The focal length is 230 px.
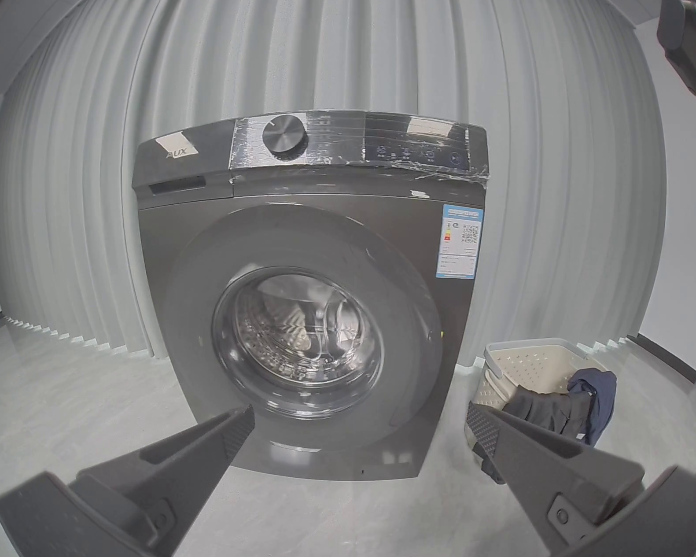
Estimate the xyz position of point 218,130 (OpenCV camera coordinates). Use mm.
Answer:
(-196, -226, 289)

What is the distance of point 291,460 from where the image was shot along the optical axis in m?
0.477

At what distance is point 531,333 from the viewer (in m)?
0.971

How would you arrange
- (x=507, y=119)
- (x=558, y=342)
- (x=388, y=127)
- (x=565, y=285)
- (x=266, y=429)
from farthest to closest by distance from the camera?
(x=565, y=285)
(x=507, y=119)
(x=558, y=342)
(x=266, y=429)
(x=388, y=127)

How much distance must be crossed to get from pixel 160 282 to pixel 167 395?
0.769 meters

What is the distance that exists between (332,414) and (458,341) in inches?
10.87

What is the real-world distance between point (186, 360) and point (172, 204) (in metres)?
0.280

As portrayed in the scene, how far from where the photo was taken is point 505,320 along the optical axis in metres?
0.950

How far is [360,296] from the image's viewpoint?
12.98 inches

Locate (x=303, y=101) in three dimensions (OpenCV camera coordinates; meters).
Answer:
(-0.168, -0.662, 0.731)

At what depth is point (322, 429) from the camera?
0.397m

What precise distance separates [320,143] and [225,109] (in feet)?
2.639

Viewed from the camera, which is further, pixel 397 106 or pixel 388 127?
pixel 397 106

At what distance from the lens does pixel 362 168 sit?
29.5 centimetres

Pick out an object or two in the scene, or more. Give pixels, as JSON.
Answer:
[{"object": "small round screw", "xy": [560, 514]}]

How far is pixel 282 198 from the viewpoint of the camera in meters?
0.312

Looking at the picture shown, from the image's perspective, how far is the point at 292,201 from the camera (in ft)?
1.029
